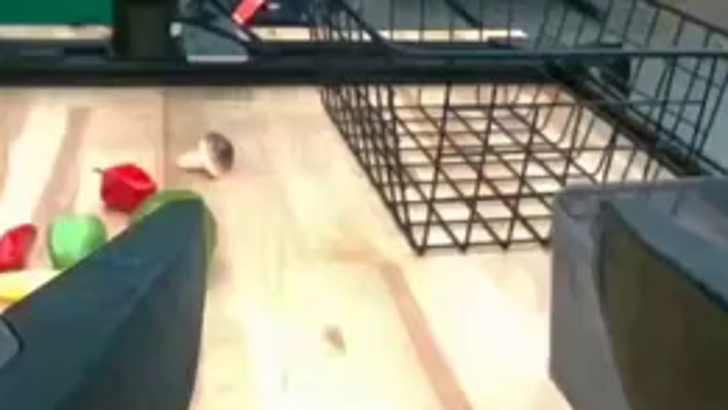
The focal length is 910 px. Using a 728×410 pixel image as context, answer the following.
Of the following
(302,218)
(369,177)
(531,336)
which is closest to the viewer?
(531,336)

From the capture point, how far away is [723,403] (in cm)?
8.3

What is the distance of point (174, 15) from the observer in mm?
730

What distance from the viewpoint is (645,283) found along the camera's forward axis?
9.5cm

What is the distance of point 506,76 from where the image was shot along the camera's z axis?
0.80m

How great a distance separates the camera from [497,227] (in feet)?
1.81

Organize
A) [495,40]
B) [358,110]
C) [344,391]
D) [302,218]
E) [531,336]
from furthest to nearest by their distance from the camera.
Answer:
[495,40], [358,110], [302,218], [531,336], [344,391]

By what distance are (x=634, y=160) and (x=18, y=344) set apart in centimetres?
63.0

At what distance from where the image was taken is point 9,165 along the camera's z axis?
578 millimetres

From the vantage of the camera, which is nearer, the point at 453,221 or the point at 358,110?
the point at 453,221

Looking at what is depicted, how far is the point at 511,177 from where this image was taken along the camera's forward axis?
24.46 inches

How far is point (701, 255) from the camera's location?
0.296 ft

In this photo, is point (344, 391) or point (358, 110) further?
point (358, 110)

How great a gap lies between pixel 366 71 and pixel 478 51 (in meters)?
0.11

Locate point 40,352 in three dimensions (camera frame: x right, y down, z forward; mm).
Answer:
(-25, 11, 70)

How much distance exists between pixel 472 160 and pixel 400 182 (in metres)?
0.07

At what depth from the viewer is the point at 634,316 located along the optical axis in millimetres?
99

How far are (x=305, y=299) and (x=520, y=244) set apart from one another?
140mm

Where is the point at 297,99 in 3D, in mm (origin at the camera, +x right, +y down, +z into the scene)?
(-55, -87, 737)

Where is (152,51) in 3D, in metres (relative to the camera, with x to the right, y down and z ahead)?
(-0.174, -0.126, 0.736)

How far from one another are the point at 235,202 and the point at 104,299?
1.577ft

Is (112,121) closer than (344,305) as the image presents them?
No

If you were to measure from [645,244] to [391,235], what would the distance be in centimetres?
44.0
